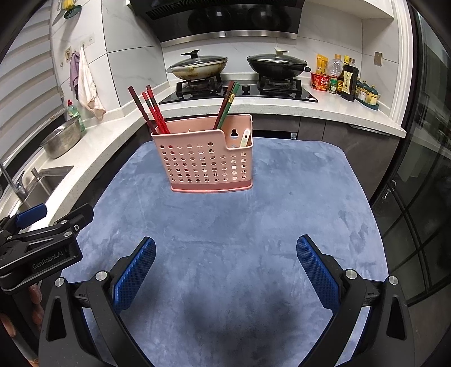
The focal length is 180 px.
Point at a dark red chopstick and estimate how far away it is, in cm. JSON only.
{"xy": [130, 88], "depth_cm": 23.1}
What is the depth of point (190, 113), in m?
0.666
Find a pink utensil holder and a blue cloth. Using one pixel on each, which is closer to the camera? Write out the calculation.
Pink utensil holder: at (204, 159), depth ≈ 31.7 cm
Blue cloth: at (226, 294), depth ≈ 22.9 cm
Depths: 22.9 < 31.7
Closer: blue cloth
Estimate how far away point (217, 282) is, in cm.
24.4
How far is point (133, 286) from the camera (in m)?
0.076
